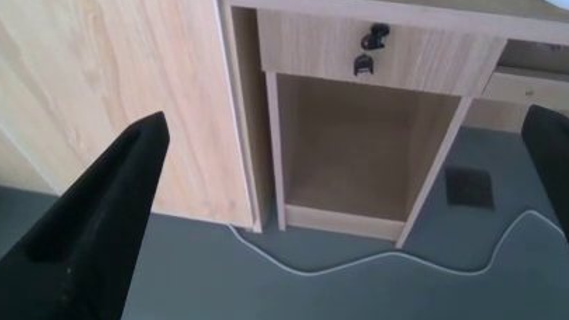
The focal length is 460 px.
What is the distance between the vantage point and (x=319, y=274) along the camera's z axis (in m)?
1.094

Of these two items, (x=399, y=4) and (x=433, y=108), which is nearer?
(x=399, y=4)

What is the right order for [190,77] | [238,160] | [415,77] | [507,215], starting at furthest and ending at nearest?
[507,215], [238,160], [190,77], [415,77]

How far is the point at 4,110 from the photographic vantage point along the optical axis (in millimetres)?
824

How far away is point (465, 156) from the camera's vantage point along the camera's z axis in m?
1.246

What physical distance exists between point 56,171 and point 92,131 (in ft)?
0.744

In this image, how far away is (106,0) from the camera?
573mm

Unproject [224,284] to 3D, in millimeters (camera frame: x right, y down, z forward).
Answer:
(-136, 284, 1087)

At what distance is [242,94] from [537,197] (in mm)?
885

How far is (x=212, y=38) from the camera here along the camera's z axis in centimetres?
59.3

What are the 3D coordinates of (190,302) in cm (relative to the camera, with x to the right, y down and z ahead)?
(-20.8, 31.9, 106.7)

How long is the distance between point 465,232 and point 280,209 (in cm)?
46.6

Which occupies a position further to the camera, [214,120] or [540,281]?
[540,281]

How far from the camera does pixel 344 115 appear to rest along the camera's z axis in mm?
1161

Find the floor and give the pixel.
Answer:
(342, 303)

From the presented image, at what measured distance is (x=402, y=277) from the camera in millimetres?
1089

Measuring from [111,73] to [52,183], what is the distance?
1.545ft

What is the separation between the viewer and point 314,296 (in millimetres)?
1069
